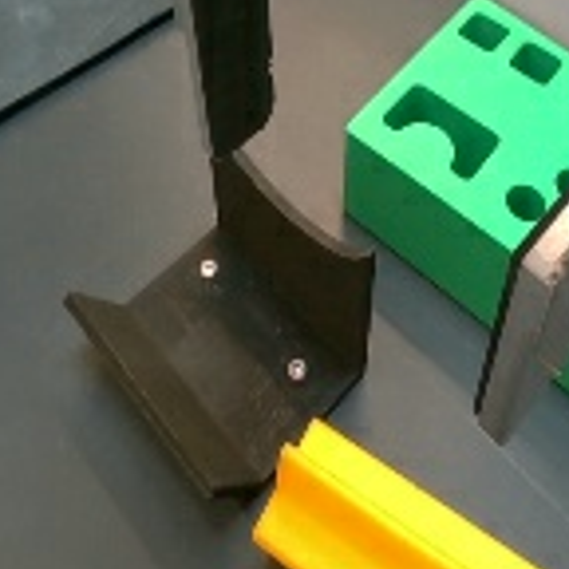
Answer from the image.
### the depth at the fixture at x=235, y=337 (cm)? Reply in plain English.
About 34.7 cm from the camera.

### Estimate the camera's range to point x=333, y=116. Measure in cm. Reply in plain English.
Around 45.1 cm.

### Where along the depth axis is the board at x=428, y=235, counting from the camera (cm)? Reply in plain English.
35.5 cm or so.

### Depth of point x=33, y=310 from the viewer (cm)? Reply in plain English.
Estimated at 37.1 cm.

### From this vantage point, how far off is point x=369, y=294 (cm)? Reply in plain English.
It's roughly 29.9 cm from the lens.

